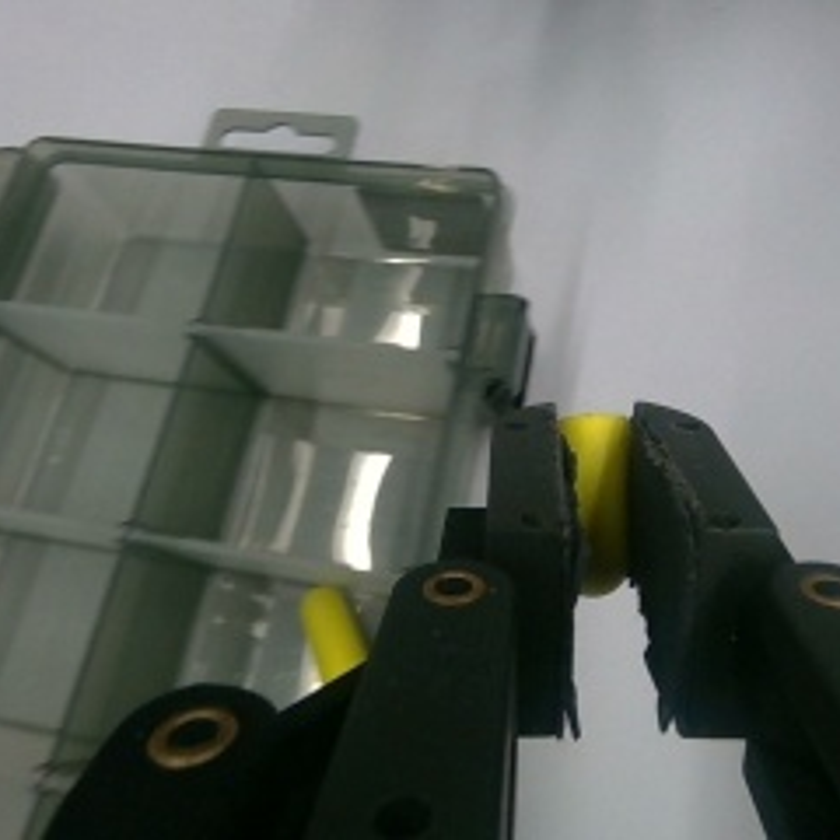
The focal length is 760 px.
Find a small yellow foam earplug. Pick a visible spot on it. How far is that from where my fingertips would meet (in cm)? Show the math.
Where the fingertips would meet: pixel (597, 463), depth ≈ 11.2 cm
Small yellow foam earplug: pixel (596, 432), depth ≈ 8.9 cm
Forward = object depth - fingertip depth = 8.9 - 11.2 = -2.3 cm
Right of the fingertips ≈ -0.2 cm
Down from the fingertips ≈ -0.5 cm
Total distance = √(forward² + right² + down²) = √((-2.3)² + (-0.2)² + (-0.5)²) = 2.4 cm
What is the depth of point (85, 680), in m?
0.149
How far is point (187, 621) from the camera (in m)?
0.182
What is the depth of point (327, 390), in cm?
19.4
